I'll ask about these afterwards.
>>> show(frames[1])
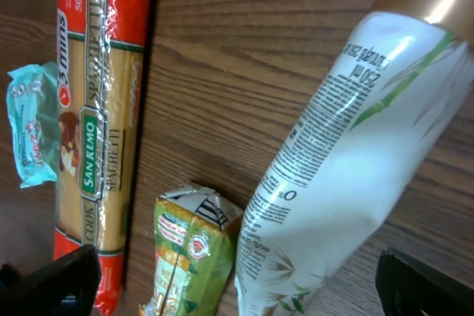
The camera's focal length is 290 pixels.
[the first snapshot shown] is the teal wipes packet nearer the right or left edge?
Left

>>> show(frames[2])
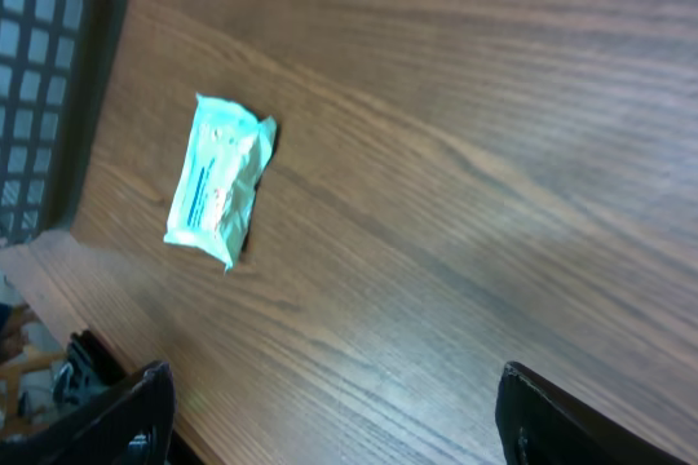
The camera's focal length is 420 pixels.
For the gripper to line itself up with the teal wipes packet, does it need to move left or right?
Left

